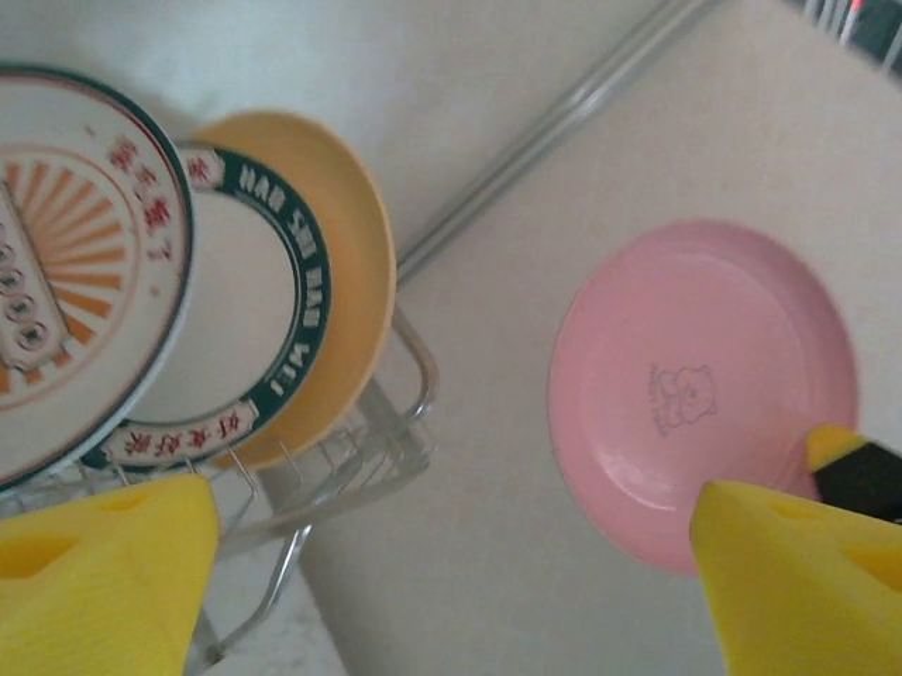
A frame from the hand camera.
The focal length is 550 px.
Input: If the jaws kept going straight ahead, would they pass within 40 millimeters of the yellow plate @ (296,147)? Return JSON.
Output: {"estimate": false}
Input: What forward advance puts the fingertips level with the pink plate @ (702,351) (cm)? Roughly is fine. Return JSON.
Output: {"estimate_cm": 22}
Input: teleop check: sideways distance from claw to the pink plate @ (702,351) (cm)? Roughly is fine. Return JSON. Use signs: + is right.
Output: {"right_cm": 15}
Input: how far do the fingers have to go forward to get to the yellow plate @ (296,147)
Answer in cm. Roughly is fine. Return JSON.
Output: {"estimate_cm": 24}
